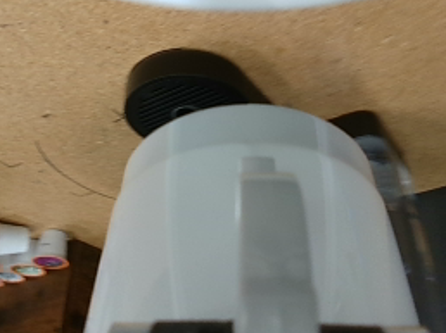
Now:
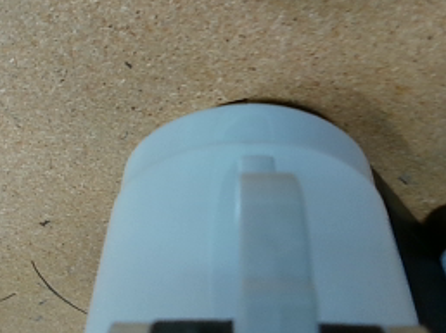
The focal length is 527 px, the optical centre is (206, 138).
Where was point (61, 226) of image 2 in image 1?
[57, 119]
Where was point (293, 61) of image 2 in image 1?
[210, 28]
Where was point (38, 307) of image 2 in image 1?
[38, 174]
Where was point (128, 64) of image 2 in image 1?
[105, 21]
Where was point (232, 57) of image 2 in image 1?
[172, 23]
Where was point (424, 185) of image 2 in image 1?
[301, 110]
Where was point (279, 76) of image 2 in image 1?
[202, 36]
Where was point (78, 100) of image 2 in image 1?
[72, 40]
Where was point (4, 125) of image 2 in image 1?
[23, 51]
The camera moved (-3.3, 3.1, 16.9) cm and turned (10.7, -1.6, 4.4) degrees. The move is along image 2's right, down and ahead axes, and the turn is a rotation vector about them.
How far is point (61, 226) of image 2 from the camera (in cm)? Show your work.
In image 1: (57, 119)
Lens distortion: small
Corrected for the turn = (57, 119) rotated by (-10.7, 1.6, -4.4) degrees = (74, 229)
Parallax in x = 74 − 61 = 13 px
Pixels from centre = 74 − 206 = -132 px
Depth = (focal length × move right − pixels from centre × move ahead) ÷ parallax = (527 × (-3.3) − (-132) × 16.9) ÷ 13 = (-1739.1 − (-2230.8)) ÷ 13 = 491.7 ÷ 13 = 37.8 cm
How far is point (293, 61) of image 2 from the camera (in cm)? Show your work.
In image 1: (210, 28)
Lens distortion: small
Corrected for the turn = (210, 28) rotated by (-10.7, 1.6, -4.4) degrees = (220, 127)
Parallax in x = 220 − 293 = -73 px
Pixels from centre = 220 − 206 = 14 px
Depth = (focal length × move right − pixels from centre × move ahead) ÷ parallax = (527 × (-3.3) − 14 × 16.9) ÷ (-73) = (-1739.1 − 236.6) ÷ (-73) = -1975.7 ÷ (-73) = 27.1 cm
